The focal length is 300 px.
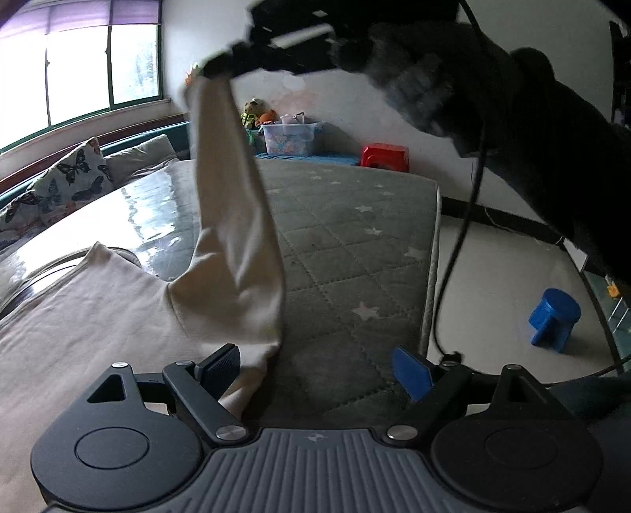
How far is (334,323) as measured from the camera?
0.215 m

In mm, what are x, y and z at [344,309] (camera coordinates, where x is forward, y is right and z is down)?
(228, 20, 24)

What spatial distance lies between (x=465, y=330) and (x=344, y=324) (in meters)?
1.151

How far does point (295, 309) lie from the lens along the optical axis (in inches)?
8.97

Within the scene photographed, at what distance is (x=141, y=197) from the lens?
0.491 metres

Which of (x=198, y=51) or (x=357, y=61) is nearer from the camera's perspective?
(x=357, y=61)

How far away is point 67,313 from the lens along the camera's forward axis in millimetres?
215

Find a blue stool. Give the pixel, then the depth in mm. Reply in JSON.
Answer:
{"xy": [554, 317], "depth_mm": 928}

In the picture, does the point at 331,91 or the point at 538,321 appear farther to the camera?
the point at 331,91

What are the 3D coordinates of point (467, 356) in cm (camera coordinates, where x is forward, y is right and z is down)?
(104.3, 59.8, 31.1)

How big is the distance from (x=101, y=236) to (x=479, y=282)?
162.2cm

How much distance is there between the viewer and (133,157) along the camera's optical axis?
161.2 cm

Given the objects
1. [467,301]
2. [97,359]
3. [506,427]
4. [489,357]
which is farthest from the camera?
[467,301]

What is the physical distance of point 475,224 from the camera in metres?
2.024

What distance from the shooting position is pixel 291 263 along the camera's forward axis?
0.929 ft

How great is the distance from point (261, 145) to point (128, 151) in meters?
1.017

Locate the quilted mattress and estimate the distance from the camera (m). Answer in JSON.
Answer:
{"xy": [355, 252], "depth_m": 0.300}

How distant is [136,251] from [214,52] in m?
2.715

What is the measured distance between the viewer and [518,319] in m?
1.188

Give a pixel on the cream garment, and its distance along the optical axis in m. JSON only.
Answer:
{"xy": [91, 315], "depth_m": 0.215}
